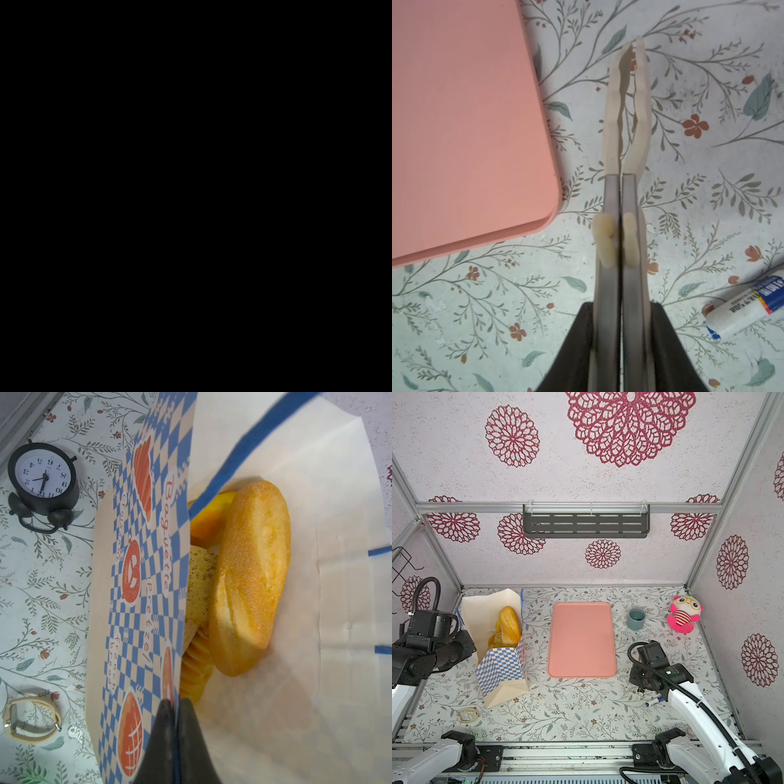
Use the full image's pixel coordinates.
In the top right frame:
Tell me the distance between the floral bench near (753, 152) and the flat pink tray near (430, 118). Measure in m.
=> 0.314m
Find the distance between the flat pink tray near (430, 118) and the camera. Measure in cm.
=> 26.0cm
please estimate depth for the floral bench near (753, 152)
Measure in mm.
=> 150mm
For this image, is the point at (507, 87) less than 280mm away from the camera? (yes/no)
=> Yes
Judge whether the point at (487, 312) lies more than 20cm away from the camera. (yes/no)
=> Yes
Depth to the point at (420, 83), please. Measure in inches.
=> 10.3in
